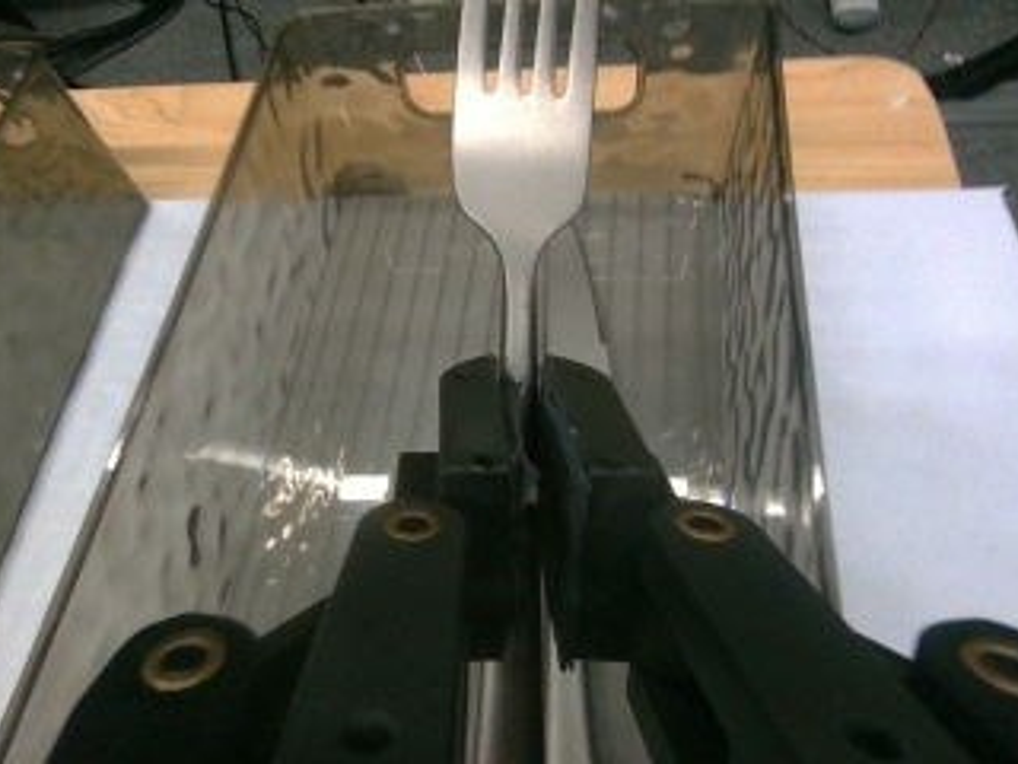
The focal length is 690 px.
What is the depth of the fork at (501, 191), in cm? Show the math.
True size ≈ 1.8 cm
Edge pixels: (457, 188), (581, 197)
Size in the image = √((581 − 457)² + (197 − 188)²) = 124 px
Distance = focal length × true size / size in the image = 690 × 1.8 / 124 = 10.0 cm
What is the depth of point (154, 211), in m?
0.297
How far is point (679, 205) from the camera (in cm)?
26.1
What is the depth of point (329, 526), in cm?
22.1
